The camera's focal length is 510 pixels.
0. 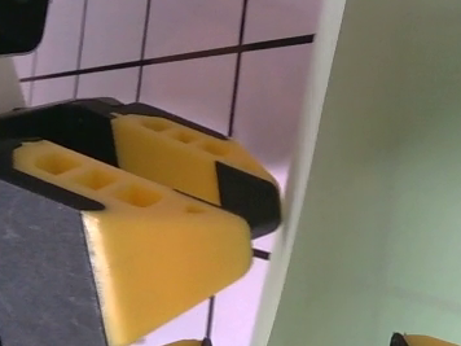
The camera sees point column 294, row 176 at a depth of 21.6 cm.
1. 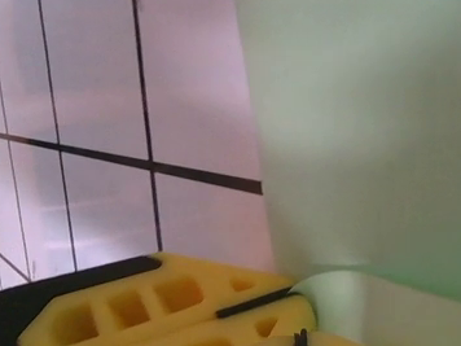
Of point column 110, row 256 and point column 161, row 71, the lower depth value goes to point column 161, row 71.
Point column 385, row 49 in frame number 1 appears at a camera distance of 9.8 cm.
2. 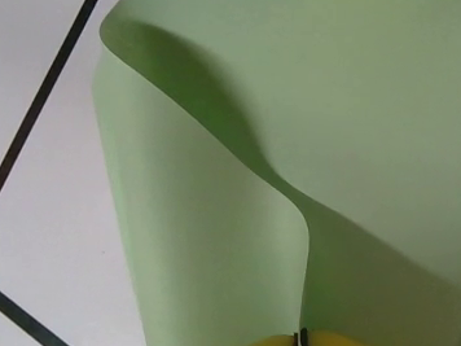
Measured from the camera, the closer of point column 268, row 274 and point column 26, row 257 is point column 268, row 274.
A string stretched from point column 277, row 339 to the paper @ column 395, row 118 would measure 4.8 cm.
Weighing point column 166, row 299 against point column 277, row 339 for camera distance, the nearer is point column 277, row 339.
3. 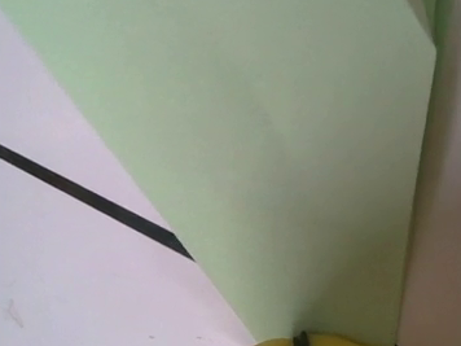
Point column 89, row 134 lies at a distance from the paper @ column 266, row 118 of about 4.9 cm.
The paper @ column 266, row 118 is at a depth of 8.1 cm.
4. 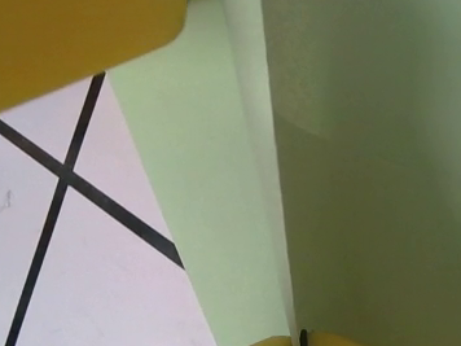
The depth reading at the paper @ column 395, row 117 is 9.0 cm.
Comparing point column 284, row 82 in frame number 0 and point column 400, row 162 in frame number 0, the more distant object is point column 284, row 82 in frame number 0.
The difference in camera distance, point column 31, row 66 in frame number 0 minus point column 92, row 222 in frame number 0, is 38.7 cm.
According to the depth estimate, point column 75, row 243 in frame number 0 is 11.8 cm from the camera.
